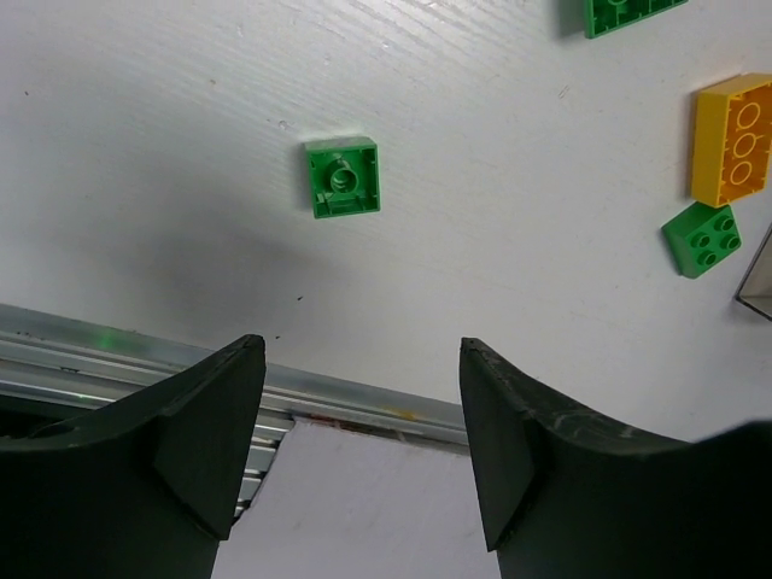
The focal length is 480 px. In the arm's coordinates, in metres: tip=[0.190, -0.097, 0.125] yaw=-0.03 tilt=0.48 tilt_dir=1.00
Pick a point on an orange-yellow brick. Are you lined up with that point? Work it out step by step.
Orange-yellow brick: at (732, 138)
Going straight down, the gripper lands at: (311, 229)
Offset right in the picture ≈ 0.227 m
Offset up in the picture ≈ 0.042 m
Picture right, in the arm's axes = (cos(yaw), sin(yaw)) = (cos(-0.03), sin(-0.03)) = (1.000, -0.030)
Picture up, in the arm's axes = (-sin(yaw), cos(yaw)) = (0.030, 1.000)
Move = offset right × picture right + offset up × picture up = 0.227 × (1.000, -0.030) + 0.042 × (0.030, 1.000) = (0.228, 0.035) m
New position = tip + move = (0.190, -0.097) + (0.228, 0.035) = (0.418, -0.062) m
Distance to move = √(0.228² + 0.035²) = 0.231 m
Lined up (within 0.02 m)? 0.231 ≥ 0.02, so no
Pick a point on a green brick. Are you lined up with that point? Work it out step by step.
Green brick: at (703, 235)
Going straight down, the gripper lands at: (311, 229)
Offset right in the picture ≈ 0.227 m
Offset up in the picture ≈ -0.013 m
Picture right, in the arm's axes = (cos(yaw), sin(yaw)) = (cos(-0.03), sin(-0.03)) = (1.000, -0.030)
Picture up, in the arm's axes = (-sin(yaw), cos(yaw)) = (0.030, 1.000)
Move = offset right × picture right + offset up × picture up = 0.227 × (1.000, -0.030) + (-0.013) × (0.030, 1.000) = (0.227, -0.020) m
New position = tip + move = (0.190, -0.097) + (0.227, -0.020) = (0.417, -0.117) m
Distance to move = √(0.227² + (-0.020)²) = 0.228 m
Lined up (within 0.02 m)? 0.228 ≥ 0.02, so no
